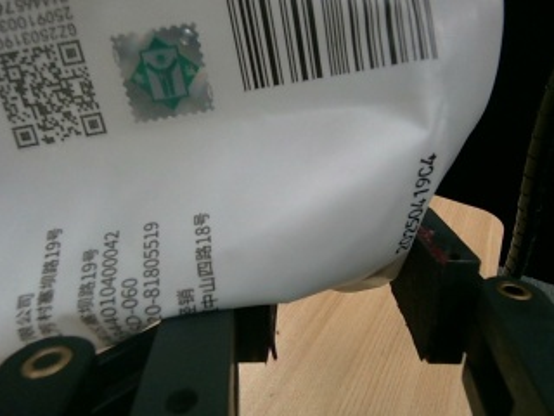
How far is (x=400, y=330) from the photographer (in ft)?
0.75

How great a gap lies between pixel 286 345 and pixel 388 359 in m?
0.06

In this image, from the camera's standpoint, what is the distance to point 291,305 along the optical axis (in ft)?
0.80

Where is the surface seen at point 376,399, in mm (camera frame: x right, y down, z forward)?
(52, 99, 192)

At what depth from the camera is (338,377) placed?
0.20 m

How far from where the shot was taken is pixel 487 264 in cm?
28.9

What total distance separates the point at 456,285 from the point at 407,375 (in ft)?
0.52

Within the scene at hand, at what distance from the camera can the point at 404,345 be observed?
220 millimetres

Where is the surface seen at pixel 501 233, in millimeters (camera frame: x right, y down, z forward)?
(201, 23, 325)

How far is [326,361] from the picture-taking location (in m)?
0.21

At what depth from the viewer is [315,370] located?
0.20 m

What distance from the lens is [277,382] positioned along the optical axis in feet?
0.65

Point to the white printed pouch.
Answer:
(234, 174)

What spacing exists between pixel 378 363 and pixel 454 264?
163 millimetres
